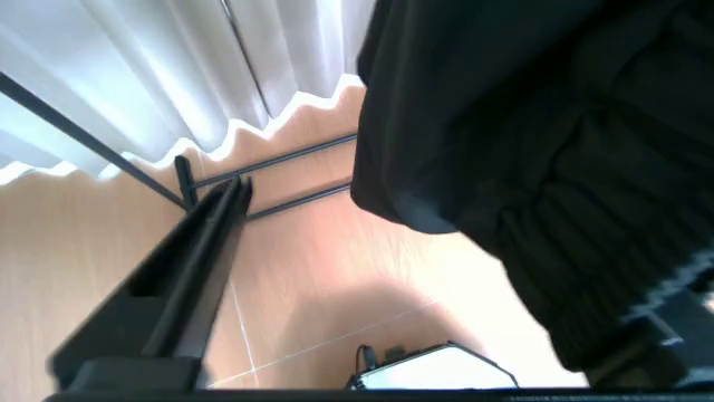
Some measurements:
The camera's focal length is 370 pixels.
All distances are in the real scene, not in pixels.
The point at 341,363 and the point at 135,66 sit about 98 centimeters from each other.
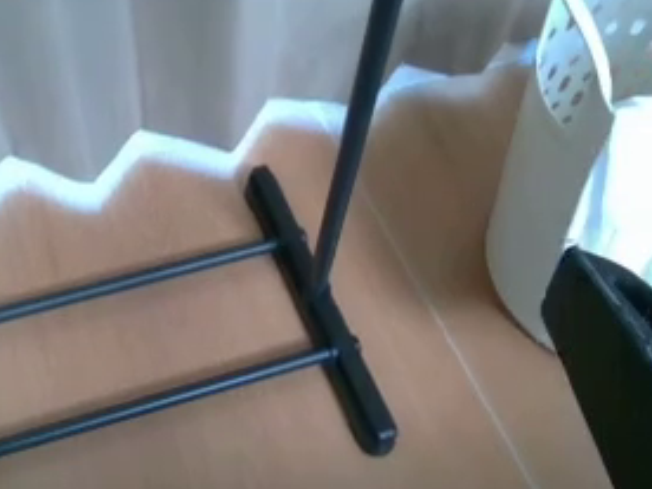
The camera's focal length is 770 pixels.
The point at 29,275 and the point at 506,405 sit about 60 centimeters from each other.
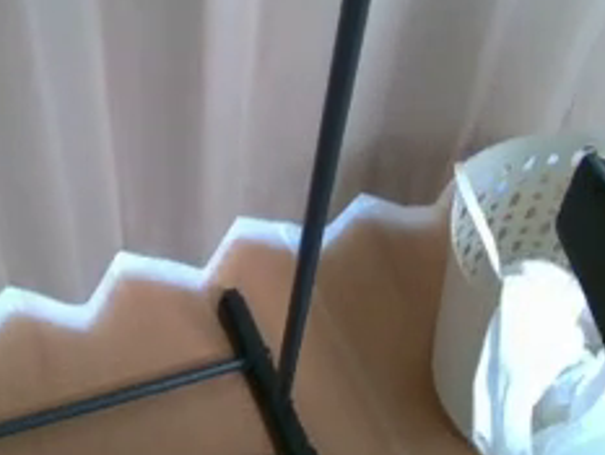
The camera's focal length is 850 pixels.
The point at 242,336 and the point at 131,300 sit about 19 centimeters from each other.
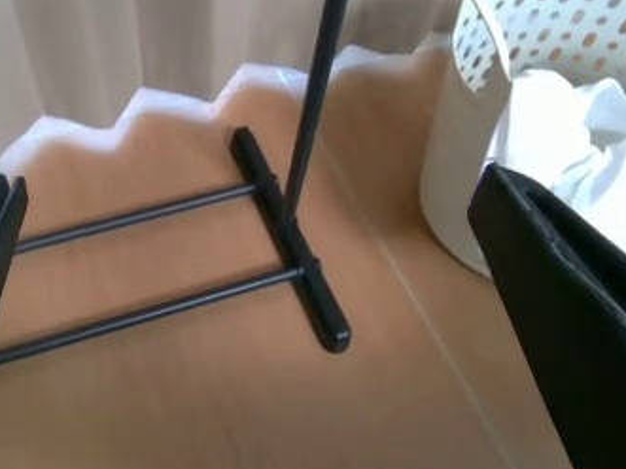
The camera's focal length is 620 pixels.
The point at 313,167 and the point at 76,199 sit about 40 centimeters from each other.
